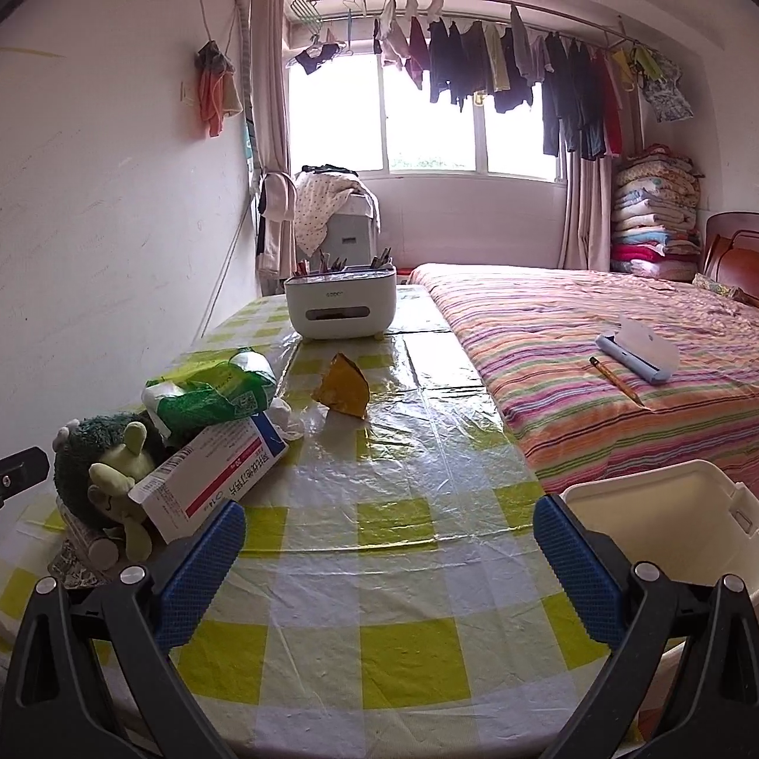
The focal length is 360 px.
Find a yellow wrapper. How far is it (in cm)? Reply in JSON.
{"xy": [343, 389], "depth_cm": 40.2}
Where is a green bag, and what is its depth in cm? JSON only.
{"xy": [214, 392], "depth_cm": 27.5}
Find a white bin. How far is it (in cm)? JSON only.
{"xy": [681, 526], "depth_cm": 27.7}
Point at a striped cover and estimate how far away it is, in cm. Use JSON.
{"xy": [564, 399], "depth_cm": 41.3}
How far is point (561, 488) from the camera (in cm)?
35.0
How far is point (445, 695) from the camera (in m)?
0.14
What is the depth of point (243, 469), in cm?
27.7
